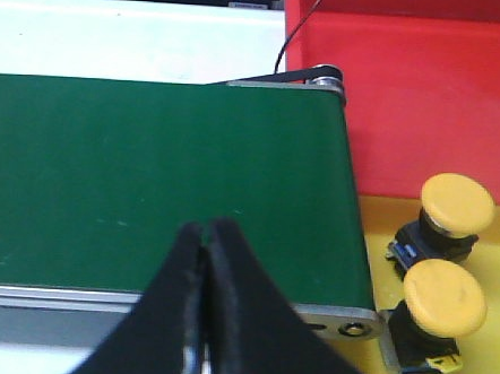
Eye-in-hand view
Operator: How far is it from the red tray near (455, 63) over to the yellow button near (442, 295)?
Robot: about 28.0cm
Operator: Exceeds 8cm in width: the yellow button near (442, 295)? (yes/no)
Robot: no
